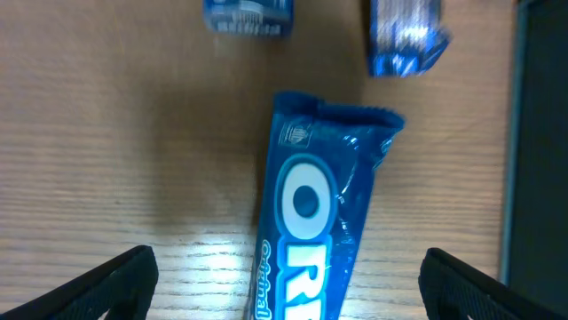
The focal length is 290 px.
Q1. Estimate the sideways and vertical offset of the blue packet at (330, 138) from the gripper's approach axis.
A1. To center the blue packet at (330, 138) on the tool axis, the gripper moves 1.8 centimetres right and 3.1 centimetres up.

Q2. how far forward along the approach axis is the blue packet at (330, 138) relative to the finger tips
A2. Estimated 3.4 centimetres.

